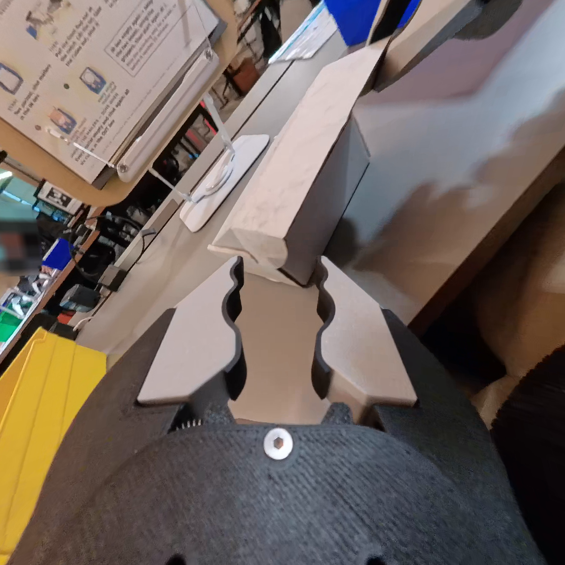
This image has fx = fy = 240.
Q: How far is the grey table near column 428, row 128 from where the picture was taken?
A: 216 mm
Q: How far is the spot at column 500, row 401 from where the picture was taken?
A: 171 mm
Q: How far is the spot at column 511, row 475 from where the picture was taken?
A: 116 mm
